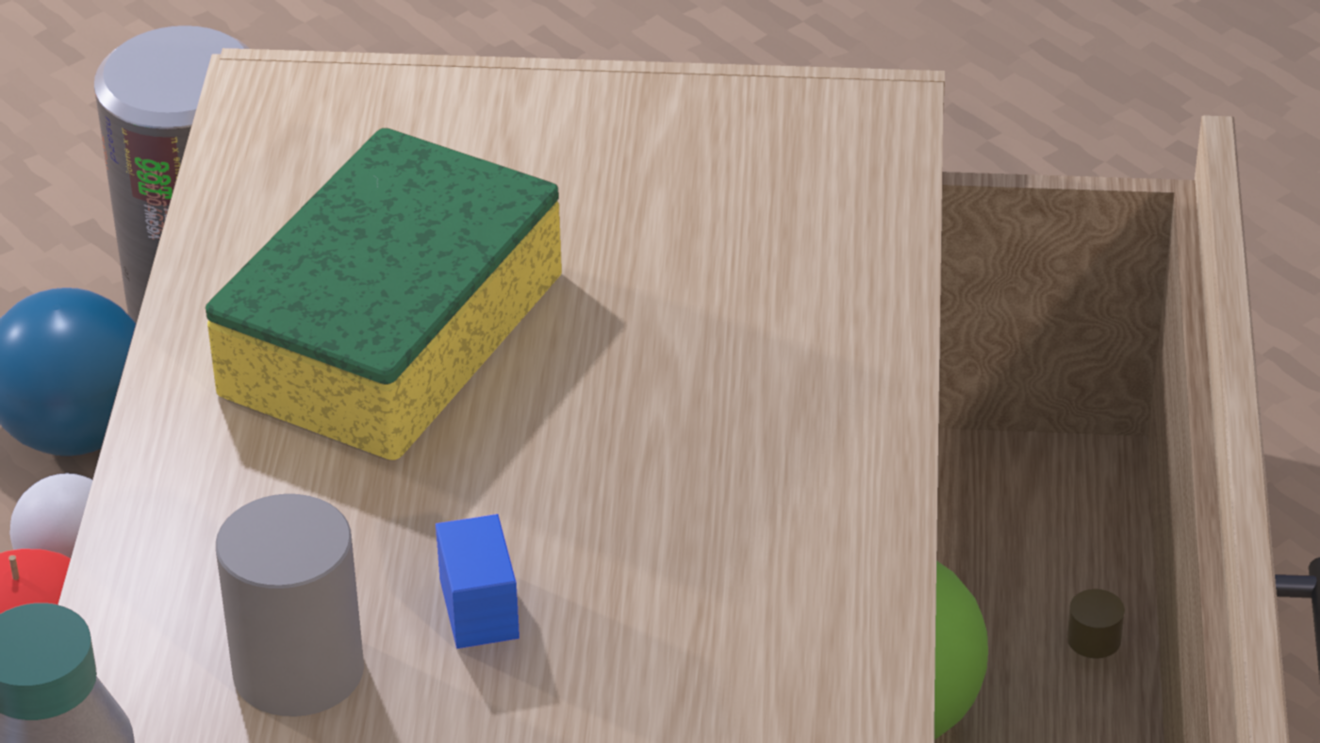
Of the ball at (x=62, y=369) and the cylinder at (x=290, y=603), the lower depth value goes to the cylinder.
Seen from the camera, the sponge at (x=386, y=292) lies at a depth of 115 centimetres.
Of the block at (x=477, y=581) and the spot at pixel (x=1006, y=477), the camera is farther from the spot at pixel (x=1006, y=477).
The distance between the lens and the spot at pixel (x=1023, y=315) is 136 centimetres.
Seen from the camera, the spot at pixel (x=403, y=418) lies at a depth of 114 centimetres.
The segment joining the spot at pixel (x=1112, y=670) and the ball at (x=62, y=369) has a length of 42 centimetres.
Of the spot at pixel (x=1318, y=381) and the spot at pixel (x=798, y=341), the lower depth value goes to the spot at pixel (x=798, y=341).
